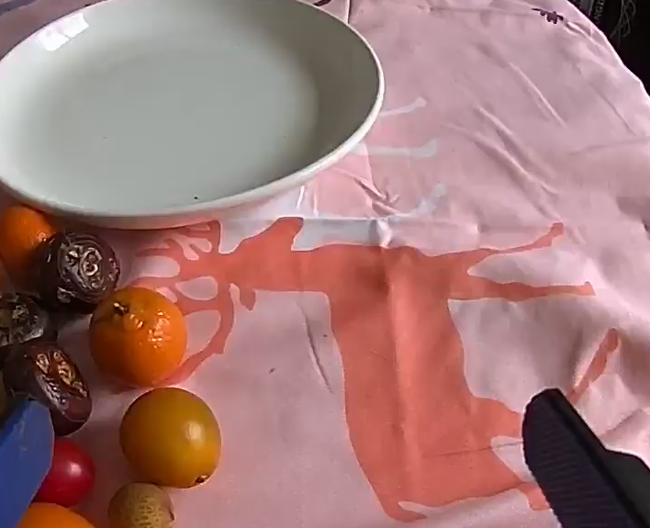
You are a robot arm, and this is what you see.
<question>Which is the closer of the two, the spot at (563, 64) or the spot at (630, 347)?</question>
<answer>spot at (630, 347)</answer>
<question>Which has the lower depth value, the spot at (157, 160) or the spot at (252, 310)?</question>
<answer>spot at (252, 310)</answer>
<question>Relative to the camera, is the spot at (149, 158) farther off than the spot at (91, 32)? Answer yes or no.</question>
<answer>No</answer>
